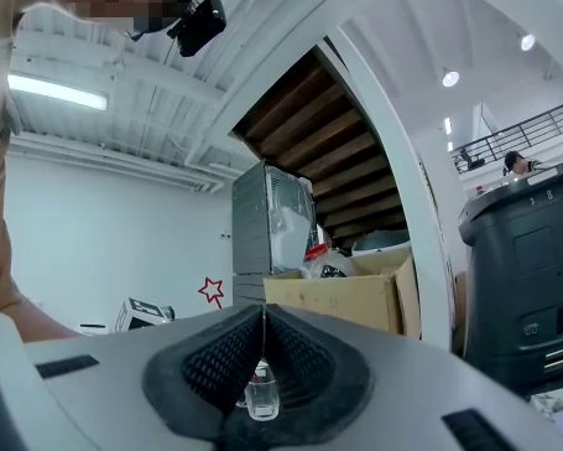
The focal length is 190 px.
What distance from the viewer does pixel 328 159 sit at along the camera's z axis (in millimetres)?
2017

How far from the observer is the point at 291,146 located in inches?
83.97

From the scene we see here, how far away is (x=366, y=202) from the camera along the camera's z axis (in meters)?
2.352

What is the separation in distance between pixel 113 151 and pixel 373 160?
3297 mm

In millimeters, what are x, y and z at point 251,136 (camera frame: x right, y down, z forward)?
(-353, -1076, 2098)

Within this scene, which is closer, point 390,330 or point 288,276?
point 390,330

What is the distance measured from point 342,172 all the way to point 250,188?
4.053 feet

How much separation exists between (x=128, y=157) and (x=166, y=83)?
55.33 inches

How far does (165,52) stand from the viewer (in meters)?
1.074

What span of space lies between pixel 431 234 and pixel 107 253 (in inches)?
130.74

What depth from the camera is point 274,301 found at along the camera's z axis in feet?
2.436

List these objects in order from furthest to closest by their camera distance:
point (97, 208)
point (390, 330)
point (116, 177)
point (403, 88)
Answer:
point (116, 177) → point (97, 208) → point (403, 88) → point (390, 330)

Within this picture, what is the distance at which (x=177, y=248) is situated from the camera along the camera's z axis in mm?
2716

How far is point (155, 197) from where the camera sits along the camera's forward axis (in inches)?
103.14

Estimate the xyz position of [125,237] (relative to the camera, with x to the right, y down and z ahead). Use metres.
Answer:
(-2.278, 0.207, 2.224)

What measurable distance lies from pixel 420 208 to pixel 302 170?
184.8 centimetres

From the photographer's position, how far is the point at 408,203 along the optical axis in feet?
2.027

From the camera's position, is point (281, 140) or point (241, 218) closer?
point (241, 218)

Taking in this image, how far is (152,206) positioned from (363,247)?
296.3 cm

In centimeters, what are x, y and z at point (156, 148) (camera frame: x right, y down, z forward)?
(-186.2, -114.6, 230.0)

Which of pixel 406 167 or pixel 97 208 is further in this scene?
pixel 97 208

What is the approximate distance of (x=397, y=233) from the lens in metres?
1.337

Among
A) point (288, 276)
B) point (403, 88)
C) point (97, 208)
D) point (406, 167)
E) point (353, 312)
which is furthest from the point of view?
point (97, 208)
